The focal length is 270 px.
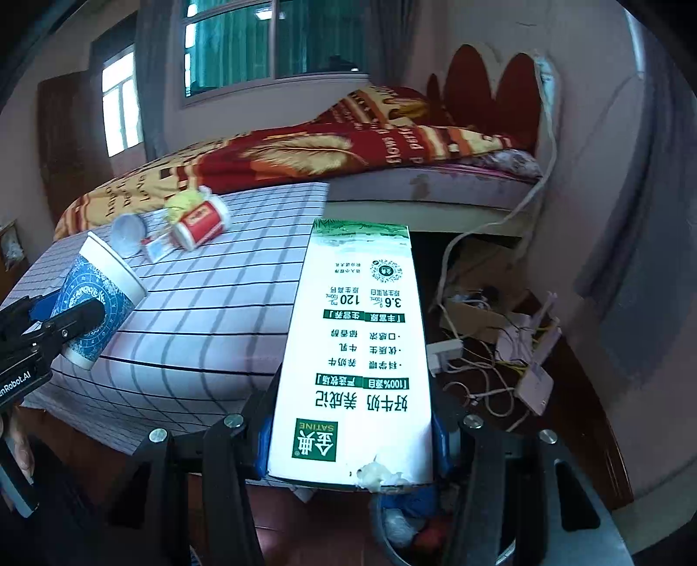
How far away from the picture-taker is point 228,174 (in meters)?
0.595

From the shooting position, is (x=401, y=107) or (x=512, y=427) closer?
(x=512, y=427)

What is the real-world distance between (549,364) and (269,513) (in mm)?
885

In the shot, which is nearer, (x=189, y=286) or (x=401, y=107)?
(x=189, y=286)

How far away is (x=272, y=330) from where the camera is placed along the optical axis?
0.224 metres

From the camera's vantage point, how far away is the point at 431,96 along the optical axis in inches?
55.53

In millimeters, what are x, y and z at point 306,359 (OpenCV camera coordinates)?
(-16, 21, 93)

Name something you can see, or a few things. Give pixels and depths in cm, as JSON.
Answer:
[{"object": "green-and-white milk carton", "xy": [357, 348], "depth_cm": 9.7}, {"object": "round bin", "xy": [405, 527], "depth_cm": 35.4}]

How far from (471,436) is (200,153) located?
1.041 m

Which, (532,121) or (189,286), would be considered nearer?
(189,286)

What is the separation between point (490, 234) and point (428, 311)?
0.365m

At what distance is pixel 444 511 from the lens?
1.288 feet

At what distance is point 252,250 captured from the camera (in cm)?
34.1

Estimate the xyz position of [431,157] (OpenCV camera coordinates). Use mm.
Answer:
(212, -382, 619)

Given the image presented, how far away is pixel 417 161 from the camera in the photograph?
0.625 meters

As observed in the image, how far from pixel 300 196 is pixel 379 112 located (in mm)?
1036

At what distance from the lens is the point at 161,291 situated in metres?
0.280

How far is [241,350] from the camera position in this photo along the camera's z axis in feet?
0.678
